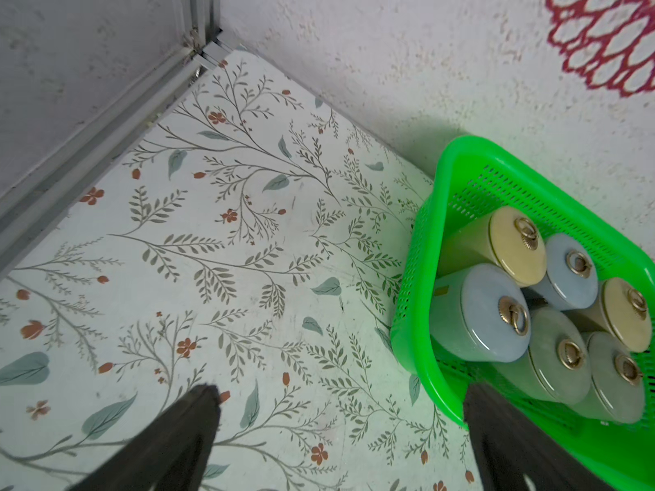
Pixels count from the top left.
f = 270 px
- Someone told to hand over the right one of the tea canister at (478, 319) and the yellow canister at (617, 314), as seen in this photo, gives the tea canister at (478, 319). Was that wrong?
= yes
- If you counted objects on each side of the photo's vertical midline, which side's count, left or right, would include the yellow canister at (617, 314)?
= right
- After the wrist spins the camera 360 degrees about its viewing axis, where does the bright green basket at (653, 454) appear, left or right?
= right
